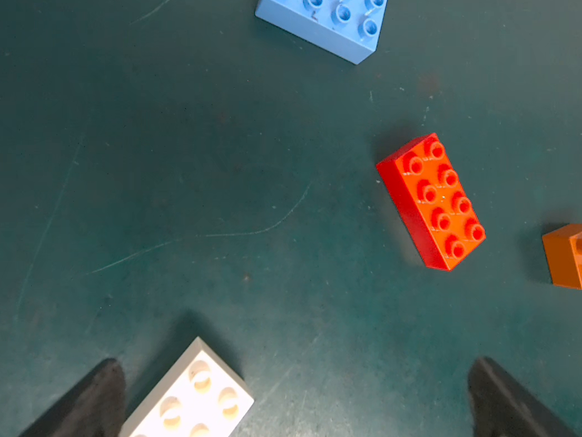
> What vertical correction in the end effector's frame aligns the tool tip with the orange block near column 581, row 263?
58 mm down
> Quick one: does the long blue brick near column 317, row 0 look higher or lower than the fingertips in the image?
higher
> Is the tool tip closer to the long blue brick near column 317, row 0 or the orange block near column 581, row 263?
the long blue brick
